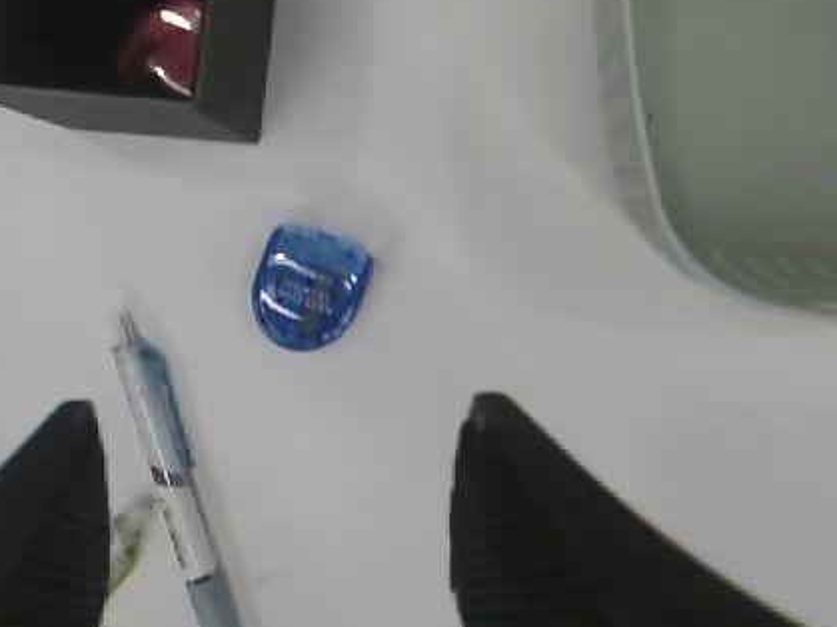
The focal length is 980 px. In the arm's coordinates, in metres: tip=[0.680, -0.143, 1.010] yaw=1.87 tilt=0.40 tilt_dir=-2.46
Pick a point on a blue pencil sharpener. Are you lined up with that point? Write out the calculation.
Blue pencil sharpener: at (310, 290)
Where the gripper would land: (356, 262)
Error right in the image: about -0.014 m
Error up in the image: about -0.009 m
Image right, in the arm's axes = (cos(yaw), sin(yaw)) = (cos(1.87), sin(1.87)) = (-0.295, 0.956)
Image up, in the arm's axes = (-sin(yaw), cos(yaw)) = (-0.956, -0.295)
Move = error right * image right + error up * image up = -0.014 * (-0.295, 0.956) + (-0.009) * (-0.956, -0.295) = (0.013, -0.011) m
Goal = tip + move = (0.680, -0.143) + (0.013, -0.011) = (0.693, -0.154) m
Distance to move = sqrt(0.013^2 + (-0.011)^2) = 0.017 m
Lined up (within 0.02 m)? 0.017 < 0.02, so yes
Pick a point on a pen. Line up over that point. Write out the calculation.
Pen: at (176, 516)
Where the gripper would land: (356, 262)
Error right in the image: about -0.060 m
Error up in the image: about -0.087 m
Image right, in the arm's axes = (cos(yaw), sin(yaw)) = (cos(1.87), sin(1.87)) = (-0.295, 0.956)
Image up, in the arm's axes = (-sin(yaw), cos(yaw)) = (-0.956, -0.295)
Move = error right * image right + error up * image up = -0.060 * (-0.295, 0.956) + (-0.087) * (-0.956, -0.295) = (0.101, -0.032) m
Goal = tip + move = (0.680, -0.143) + (0.101, -0.032) = (0.781, -0.175) m
Distance to move = sqrt(0.101^2 + (-0.032)^2) = 0.106 m
Lined up already (within 0.02 m)? 0.106 >= 0.02, so no
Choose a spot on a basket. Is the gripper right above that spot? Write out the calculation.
Basket: at (622, 78)
Where the gripper would land: (356, 262)
Error right in the image: about 0.071 m
Error up in the image: about 0.053 m
Image right, in the arm's axes = (cos(yaw), sin(yaw)) = (cos(1.87), sin(1.87)) = (-0.295, 0.956)
Image up, in the arm's axes = (-sin(yaw), cos(yaw)) = (-0.956, -0.295)
Move = error right * image right + error up * image up = 0.071 * (-0.295, 0.956) + 0.053 * (-0.956, -0.295) = (-0.072, 0.052) m
Goal = tip + move = (0.680, -0.143) + (-0.072, 0.052) = (0.608, -0.091) m
Distance to move = sqrt((-0.072)^2 + 0.052^2) = 0.089 m
Lined up (within 0.02 m)? 0.089 >= 0.02, so no
